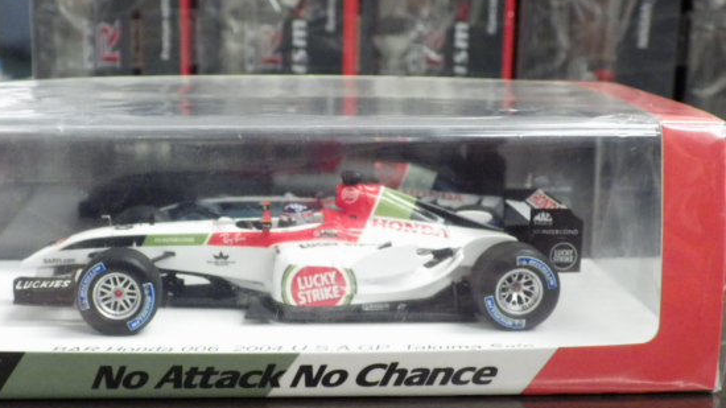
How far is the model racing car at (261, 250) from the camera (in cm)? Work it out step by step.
Edges: (14, 281), (557, 271)
Physical span: about 10.4 cm
Apparent span = sqrt((557 - 14)^2 + (281 - 271)^2) = 543 px
Focal length: about 1220 px
Distance from the camera = focal length * physical span / apparent span = 1220 * 10.4 / 543 = 23.4 cm
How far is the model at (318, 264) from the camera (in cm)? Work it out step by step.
Edges: (15, 281), (558, 271)
Physical span: about 10.4 cm
Apparent span = sqrt((558 - 15)^2 + (281 - 271)^2) = 543 px
Distance from the camera = focal length * physical span / apparent span = 1220 * 10.4 / 543 = 23.4 cm
